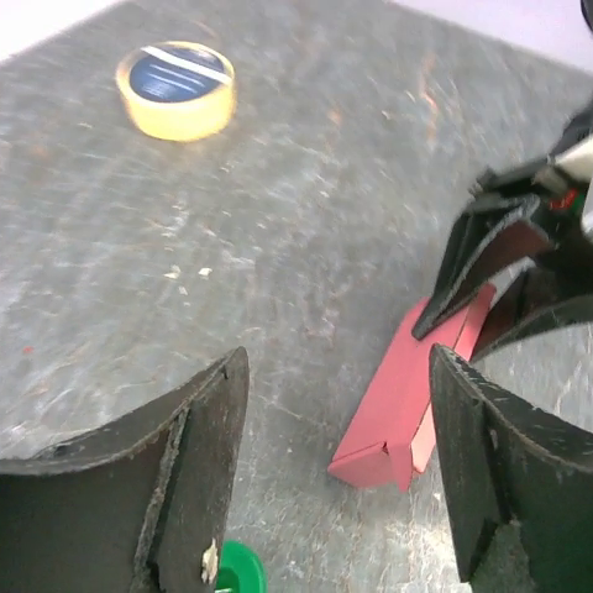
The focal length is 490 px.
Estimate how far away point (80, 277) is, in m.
0.365
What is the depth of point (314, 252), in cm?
39.8
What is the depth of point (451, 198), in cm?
45.0
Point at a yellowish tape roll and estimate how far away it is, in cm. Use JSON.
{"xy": [177, 85], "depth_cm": 44.7}
